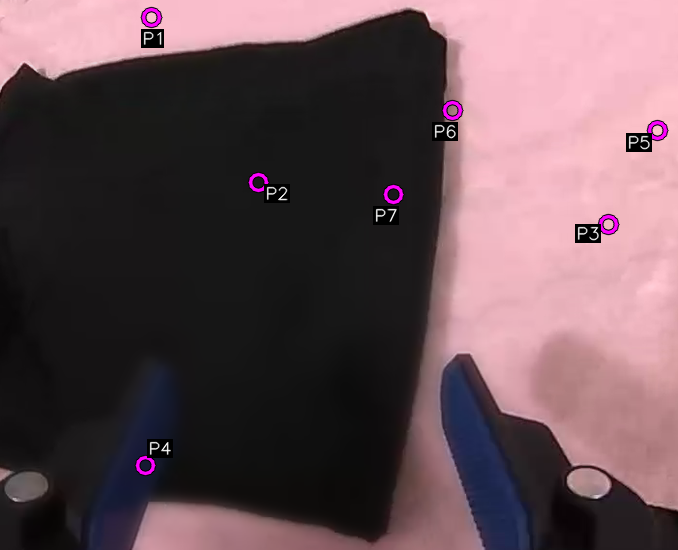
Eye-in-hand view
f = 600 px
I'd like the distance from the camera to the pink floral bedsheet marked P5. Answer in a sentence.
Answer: The range from the camera to the pink floral bedsheet marked P5 is 17.5 cm.
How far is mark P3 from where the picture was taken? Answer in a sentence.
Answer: The estimated depth of mark P3 from the camera is 17.1 cm.
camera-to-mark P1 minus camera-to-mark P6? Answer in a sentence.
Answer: From the viewpoint, mark P1 is farther than mark P6 by approximately 11.6 cm.
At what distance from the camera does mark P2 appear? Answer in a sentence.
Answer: The estimated depth of mark P2 from the camera is 22.8 cm.
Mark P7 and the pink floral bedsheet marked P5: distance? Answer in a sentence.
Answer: The direct distance between mark P7 and the pink floral bedsheet marked P5 works out to 9.5 cm.
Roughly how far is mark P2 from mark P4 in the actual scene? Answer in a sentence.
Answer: Going straight from mark P2 to mark P4 covers 14.9 cm.
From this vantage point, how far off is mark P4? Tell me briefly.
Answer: Mark P4 lies at roughly 9.7 cm from the camera.
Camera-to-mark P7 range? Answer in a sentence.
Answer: Along the camera's viewing axis, mark P7 is 20.0 cm out.
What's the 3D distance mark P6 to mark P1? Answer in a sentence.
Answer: The segment joining mark P6 and mark P1 has a length of 21.8 cm.
